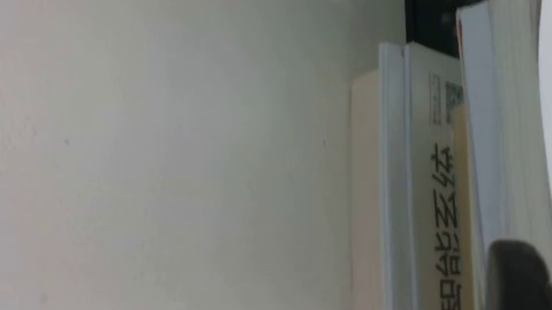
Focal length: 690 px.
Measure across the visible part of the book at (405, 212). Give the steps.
Physical size: about 5.1 cm
Opposite edges: (351, 214), (457, 212)
Size in the image = sqrt((457 - 351)^2 + (214 - 212)^2) = 106 px
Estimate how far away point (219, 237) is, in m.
0.28
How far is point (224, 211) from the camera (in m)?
0.29
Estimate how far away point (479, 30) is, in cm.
24.9
